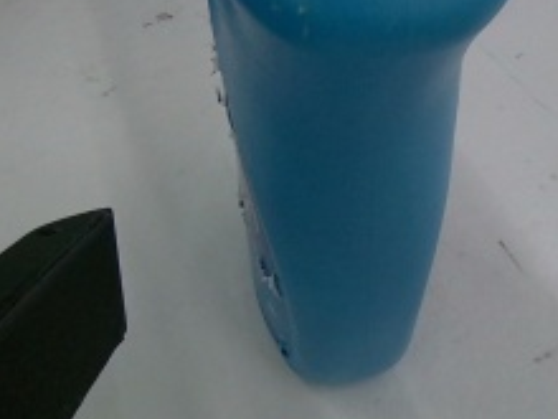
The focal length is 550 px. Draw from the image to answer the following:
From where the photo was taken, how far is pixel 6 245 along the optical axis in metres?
0.23

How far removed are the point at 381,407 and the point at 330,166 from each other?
111mm

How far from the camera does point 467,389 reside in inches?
7.03

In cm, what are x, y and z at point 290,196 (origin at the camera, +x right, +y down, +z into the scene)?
(0.2, -0.2, 10.7)

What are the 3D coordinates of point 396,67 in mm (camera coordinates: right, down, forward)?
(17, -20, 76)

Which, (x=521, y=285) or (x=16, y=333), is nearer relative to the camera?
(x=16, y=333)

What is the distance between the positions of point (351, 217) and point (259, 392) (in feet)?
0.33

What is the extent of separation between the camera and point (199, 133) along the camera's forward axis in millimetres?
251

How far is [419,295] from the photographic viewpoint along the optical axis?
0.484ft

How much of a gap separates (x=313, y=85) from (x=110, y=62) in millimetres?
227

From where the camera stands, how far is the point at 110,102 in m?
0.27

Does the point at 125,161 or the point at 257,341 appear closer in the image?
the point at 257,341

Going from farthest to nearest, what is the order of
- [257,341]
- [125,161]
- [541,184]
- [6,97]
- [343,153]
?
[6,97] > [125,161] > [541,184] > [257,341] > [343,153]

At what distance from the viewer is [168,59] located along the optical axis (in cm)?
28.1

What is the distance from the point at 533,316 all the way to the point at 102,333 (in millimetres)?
156

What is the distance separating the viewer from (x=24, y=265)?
7.9cm

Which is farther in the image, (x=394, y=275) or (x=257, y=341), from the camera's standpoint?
(x=257, y=341)

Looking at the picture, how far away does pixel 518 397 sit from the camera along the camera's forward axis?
0.575ft

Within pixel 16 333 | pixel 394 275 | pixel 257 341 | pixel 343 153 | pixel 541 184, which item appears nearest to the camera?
pixel 16 333

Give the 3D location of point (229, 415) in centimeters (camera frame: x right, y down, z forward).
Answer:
(-1.5, 6.6, 18.2)

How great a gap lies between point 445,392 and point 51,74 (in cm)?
23.2

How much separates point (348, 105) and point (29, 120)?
8.66 inches

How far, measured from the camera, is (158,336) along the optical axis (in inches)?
7.84
